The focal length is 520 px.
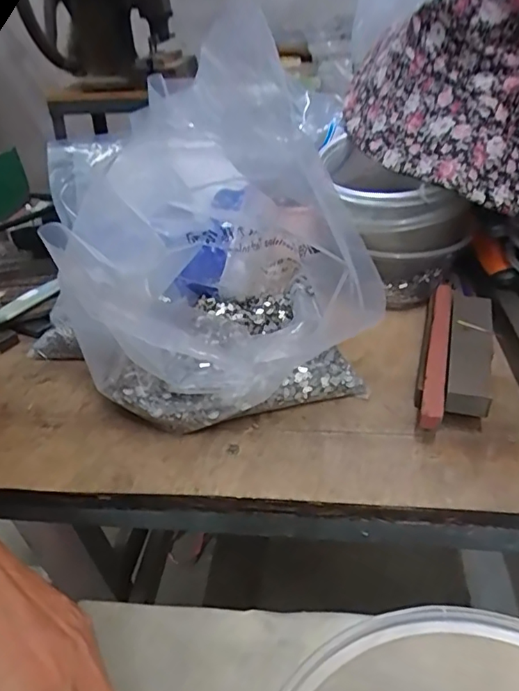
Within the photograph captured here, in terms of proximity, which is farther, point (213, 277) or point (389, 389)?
point (213, 277)

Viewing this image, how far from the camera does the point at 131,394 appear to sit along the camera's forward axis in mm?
318

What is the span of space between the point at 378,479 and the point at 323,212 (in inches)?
7.95

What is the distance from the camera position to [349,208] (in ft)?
1.207

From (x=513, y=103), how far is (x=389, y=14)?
1.177 ft

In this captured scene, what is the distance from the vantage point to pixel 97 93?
1.468 m

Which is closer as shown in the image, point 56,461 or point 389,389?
point 56,461

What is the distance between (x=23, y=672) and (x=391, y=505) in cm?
18.0

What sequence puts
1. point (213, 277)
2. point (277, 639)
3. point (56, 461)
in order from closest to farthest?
point (277, 639) → point (56, 461) → point (213, 277)

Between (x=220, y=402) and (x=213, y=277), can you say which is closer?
(x=220, y=402)

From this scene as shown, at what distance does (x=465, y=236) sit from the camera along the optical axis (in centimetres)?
37.0

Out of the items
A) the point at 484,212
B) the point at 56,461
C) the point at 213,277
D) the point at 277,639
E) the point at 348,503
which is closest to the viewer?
the point at 277,639

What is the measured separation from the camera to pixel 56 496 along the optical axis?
29.4 centimetres

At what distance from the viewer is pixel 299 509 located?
28.1 centimetres

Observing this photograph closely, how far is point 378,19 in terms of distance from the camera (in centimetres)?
63.0

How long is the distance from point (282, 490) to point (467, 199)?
0.713 ft

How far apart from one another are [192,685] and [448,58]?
0.387 m

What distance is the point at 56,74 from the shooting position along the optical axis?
7.962ft

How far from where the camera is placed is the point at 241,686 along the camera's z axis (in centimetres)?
22.8

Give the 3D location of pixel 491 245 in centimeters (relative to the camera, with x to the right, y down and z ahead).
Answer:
(16.4, -7.1, 37.1)

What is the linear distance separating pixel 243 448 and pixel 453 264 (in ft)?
0.805

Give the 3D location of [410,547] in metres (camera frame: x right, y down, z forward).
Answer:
(0.095, 0.128, 0.328)

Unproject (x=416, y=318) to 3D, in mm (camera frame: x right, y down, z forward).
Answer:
(124, -22, 415)
